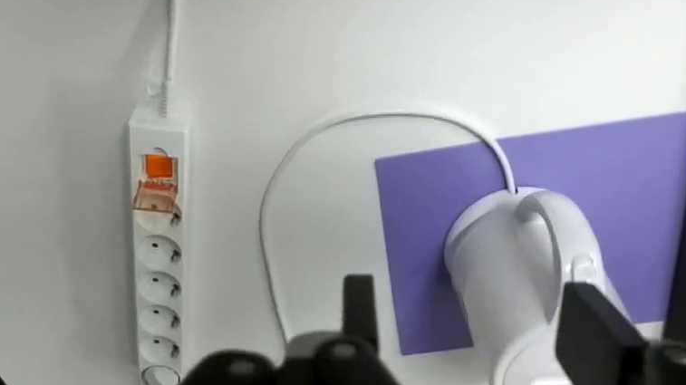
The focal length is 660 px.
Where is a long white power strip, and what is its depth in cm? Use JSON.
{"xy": [159, 140], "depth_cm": 53.3}
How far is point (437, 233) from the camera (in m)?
0.653
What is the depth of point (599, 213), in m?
0.647
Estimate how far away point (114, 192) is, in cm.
60.7
